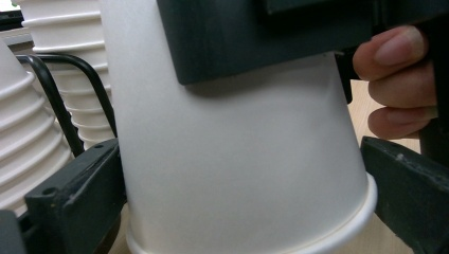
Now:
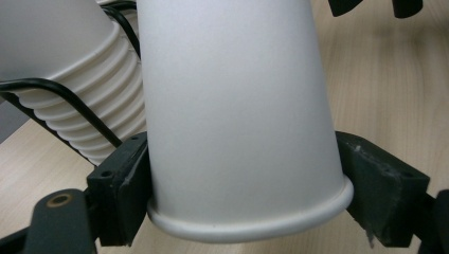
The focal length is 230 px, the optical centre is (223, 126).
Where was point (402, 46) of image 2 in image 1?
hidden
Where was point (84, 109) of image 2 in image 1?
out of view
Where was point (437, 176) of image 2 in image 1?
out of view
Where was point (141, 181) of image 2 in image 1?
on the gripper
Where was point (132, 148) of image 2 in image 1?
on the gripper
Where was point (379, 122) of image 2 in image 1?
out of view
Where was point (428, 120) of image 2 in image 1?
out of view
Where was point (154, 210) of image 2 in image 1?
on the gripper
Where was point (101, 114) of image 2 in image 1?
out of view
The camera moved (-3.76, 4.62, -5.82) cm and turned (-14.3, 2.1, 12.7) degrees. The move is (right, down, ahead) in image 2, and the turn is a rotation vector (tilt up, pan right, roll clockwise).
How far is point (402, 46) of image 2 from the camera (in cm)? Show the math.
Same point in image 1: hidden, so can't triangulate
Depth by eye ≈ 26.6 cm
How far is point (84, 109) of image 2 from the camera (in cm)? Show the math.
Same point in image 1: out of view, so can't triangulate
Depth by eye ≈ 14.7 cm
